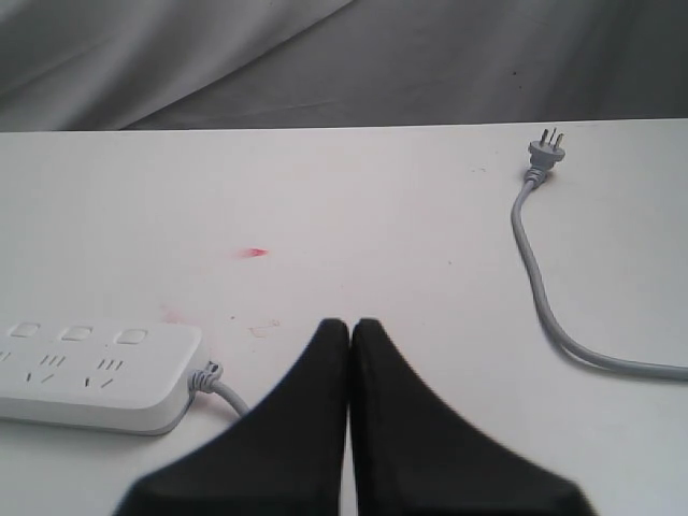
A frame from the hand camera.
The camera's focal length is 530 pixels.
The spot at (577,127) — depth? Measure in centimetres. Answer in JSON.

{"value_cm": 62.0}

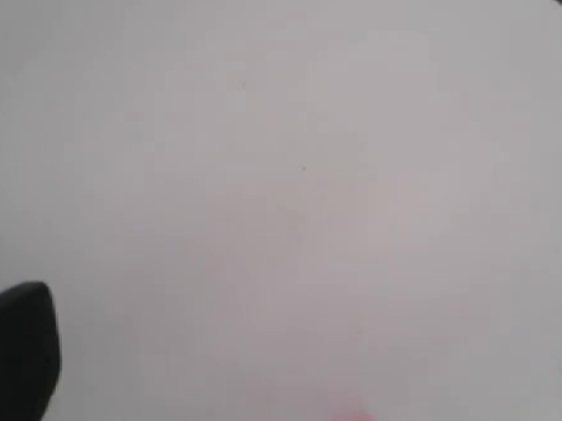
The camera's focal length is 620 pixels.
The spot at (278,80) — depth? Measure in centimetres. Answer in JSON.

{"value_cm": 38.6}

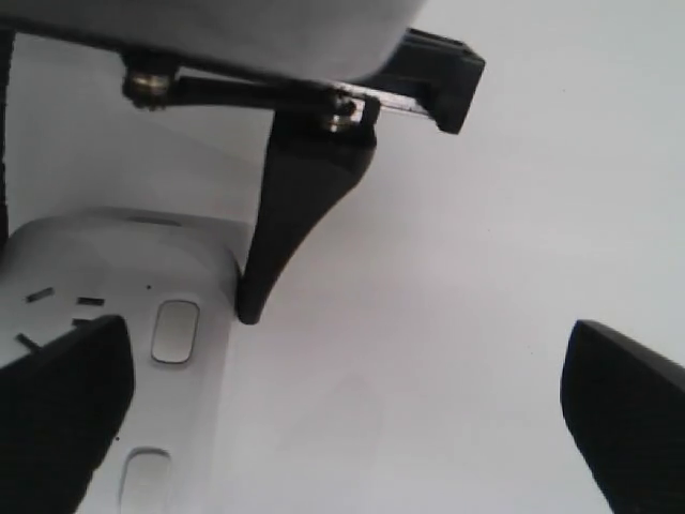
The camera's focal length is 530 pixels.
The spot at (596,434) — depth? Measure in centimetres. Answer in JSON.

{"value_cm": 10.8}

